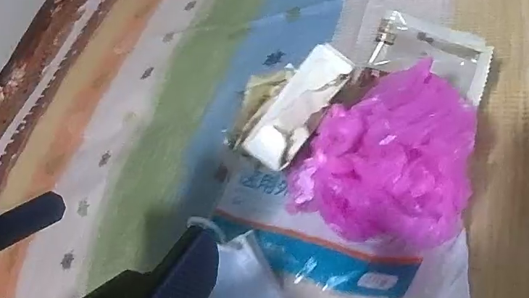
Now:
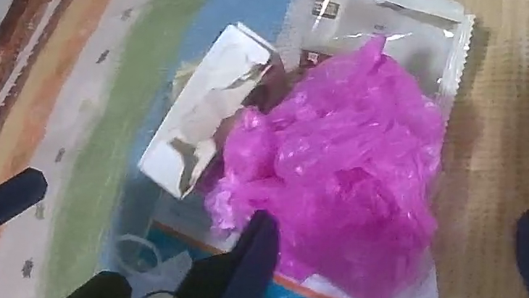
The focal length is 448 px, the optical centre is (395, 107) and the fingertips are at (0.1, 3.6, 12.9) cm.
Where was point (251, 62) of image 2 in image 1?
[336, 72]
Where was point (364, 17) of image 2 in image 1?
[414, 44]
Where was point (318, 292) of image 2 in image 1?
[374, 253]
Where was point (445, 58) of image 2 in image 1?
[470, 79]
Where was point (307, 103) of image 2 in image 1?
[381, 102]
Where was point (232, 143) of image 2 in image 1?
[326, 128]
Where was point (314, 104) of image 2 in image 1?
[385, 102]
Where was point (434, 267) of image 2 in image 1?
[464, 230]
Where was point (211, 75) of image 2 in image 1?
[305, 80]
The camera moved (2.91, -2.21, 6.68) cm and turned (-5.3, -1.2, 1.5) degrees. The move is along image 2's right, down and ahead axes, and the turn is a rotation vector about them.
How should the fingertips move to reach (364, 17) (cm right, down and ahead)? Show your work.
Match in image 1: (414, 44)
Lens distortion: small
Without the rotation = (414, 44) rotated by (5.3, 1.2, -1.5) degrees = (422, 0)
Disparity in x = 422 − 364 = 58 px
Pixels from centre = 422 − 395 = 27 px
Depth = (focal length × move right − pixels from centre × move ahead) ÷ disparity = (448 × 2.91 − 27 × 6.68) ÷ 58 = (1303.68 − 180.36) ÷ 58 = 1123.32 ÷ 58 = 19.4 cm
Right of the camera = (x − centre x) × depth ÷ focal length = (364 − 395) × 19.4 ÷ 448 = -1.3 cm
Down from the camera = (y − centre y) × depth ÷ focal length = (17 − 107) × 19.4 ÷ 448 = -3.9 cm
From the fingertips = (right, down, depth) − fingertips = (-1.3, -3.9, 19.4) − (0.1, 3.6, 12.9) = (-1.4, -7.5, 6.5) cm
Would the fingertips close on that exact spot? no
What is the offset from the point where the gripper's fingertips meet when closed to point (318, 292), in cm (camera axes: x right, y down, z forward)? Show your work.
Match in image 1: (374, 253)
Lens distortion: too large to triangulate
Estimated depth ≈ 18.7 cm
Right of the camera ≈ -3.5 cm
Down from the camera ≈ 8.3 cm
From the fingertips = (right, down, depth) − fingertips = (-3.5, 8.3, 18.7) − (0.1, 3.6, 12.9) = (-3.6, 4.7, 5.8) cm
Would the fingertips close on that exact spot? no
